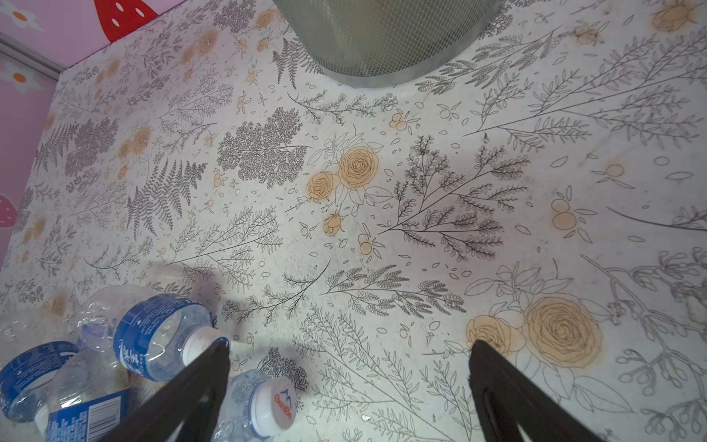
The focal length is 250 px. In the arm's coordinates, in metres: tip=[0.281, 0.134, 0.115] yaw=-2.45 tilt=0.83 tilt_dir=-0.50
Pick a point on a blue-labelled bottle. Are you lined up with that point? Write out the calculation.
Blue-labelled bottle: pixel (160, 337)
Where the gripper would land if lowered vertically: (401, 328)
Offset right in the image: about -0.189 m
Offset up in the image: about -0.011 m
Image right, in the arm's axes = (cos(yaw), sin(yaw)) = (cos(-2.45), sin(-2.45)) = (-0.770, -0.638)
Image up, in the arm's axes = (-sin(yaw), cos(yaw)) = (0.638, -0.770)
Move = offset right * image right + offset up * image up = -0.189 * (-0.770, -0.638) + (-0.011) * (0.638, -0.770) = (0.139, 0.129) m
Target = tip + move = (0.281, 0.134) + (0.139, 0.129) = (0.420, 0.263) m
Distance to move = sqrt(0.139^2 + 0.129^2) = 0.190 m
Lined up (within 0.02 m)? 0.190 >= 0.02, so no
